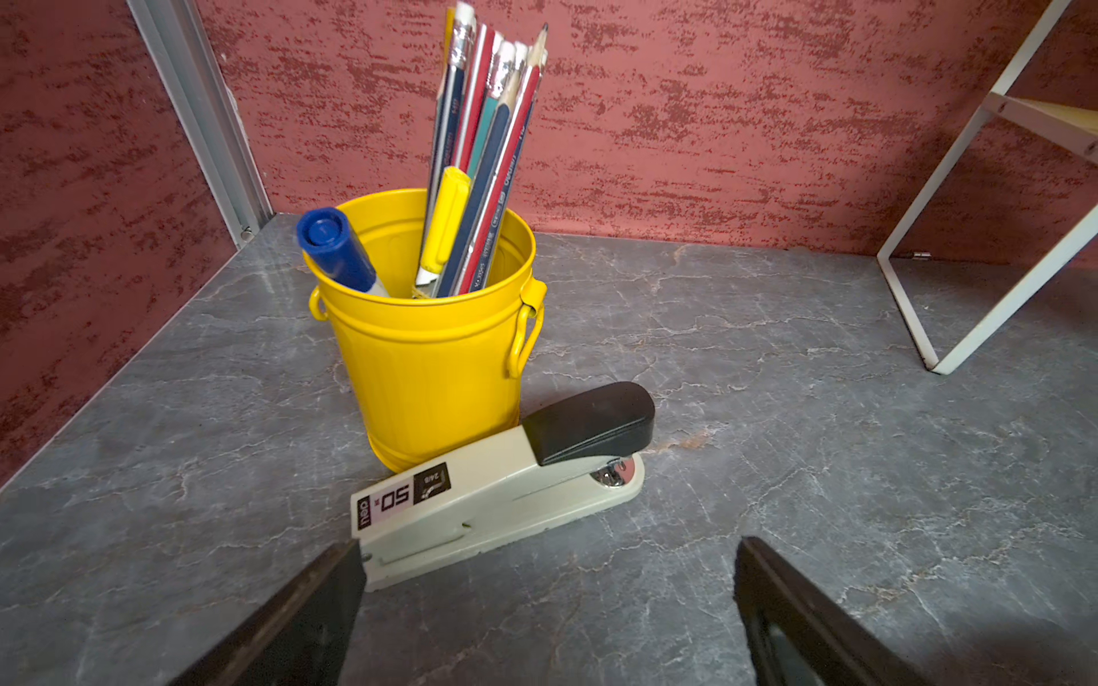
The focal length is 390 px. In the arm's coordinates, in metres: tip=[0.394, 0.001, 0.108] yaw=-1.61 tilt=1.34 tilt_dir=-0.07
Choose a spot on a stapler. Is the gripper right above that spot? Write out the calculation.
Stapler: pixel (558, 467)
Spot straight below the gripper: (521, 666)
Gap right in the picture: about 0.012 m
Gap up in the picture: about 0.058 m
Picture right, in the arm's axes = (cos(yaw), sin(yaw)) = (cos(-1.61), sin(-1.61)) = (-0.039, -0.999)
Picture up, in the arm's axes = (-sin(yaw), cos(yaw)) = (0.999, -0.039)
Move = gap right * picture right + gap up * picture up = 0.012 * (-0.039, -0.999) + 0.058 * (0.999, -0.039) = (0.057, -0.014) m
Goal = tip + move = (0.394, 0.001) + (0.057, -0.014) = (0.451, -0.013) m
Length of the move = sqrt(0.057^2 + (-0.014)^2) = 0.059 m
Lined up (within 0.02 m)? 0.059 >= 0.02, so no
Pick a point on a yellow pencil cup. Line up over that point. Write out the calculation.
Yellow pencil cup: pixel (436, 358)
Spot straight below the gripper: (521, 666)
Gap right in the picture: about -0.042 m
Gap up in the picture: about 0.073 m
Picture right, in the arm's axes = (cos(yaw), sin(yaw)) = (cos(-1.61), sin(-1.61)) = (-0.039, -0.999)
Picture up, in the arm's axes = (-sin(yaw), cos(yaw)) = (0.999, -0.039)
Move = gap right * picture right + gap up * picture up = -0.042 * (-0.039, -0.999) + 0.073 * (0.999, -0.039) = (0.075, 0.039) m
Goal = tip + move = (0.394, 0.001) + (0.075, 0.039) = (0.469, 0.040) m
Length of the move = sqrt(0.075^2 + 0.039^2) = 0.085 m
Lined up already (within 0.02 m)? 0.085 >= 0.02, so no
